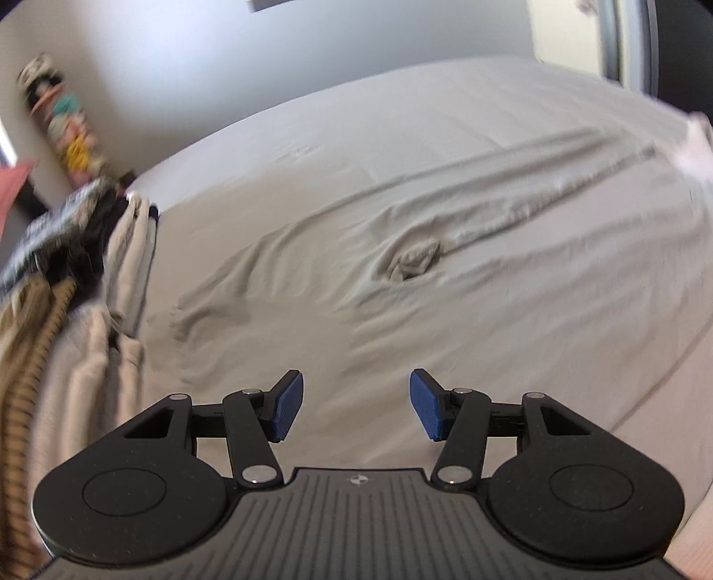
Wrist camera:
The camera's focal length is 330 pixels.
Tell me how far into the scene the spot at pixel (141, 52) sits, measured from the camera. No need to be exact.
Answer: About 120 cm
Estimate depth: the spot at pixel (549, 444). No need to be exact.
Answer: About 6 cm
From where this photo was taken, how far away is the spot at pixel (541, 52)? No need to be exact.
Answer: About 161 cm
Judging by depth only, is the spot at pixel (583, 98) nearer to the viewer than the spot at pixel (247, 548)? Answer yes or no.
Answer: No
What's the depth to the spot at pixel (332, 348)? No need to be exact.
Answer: About 28 cm
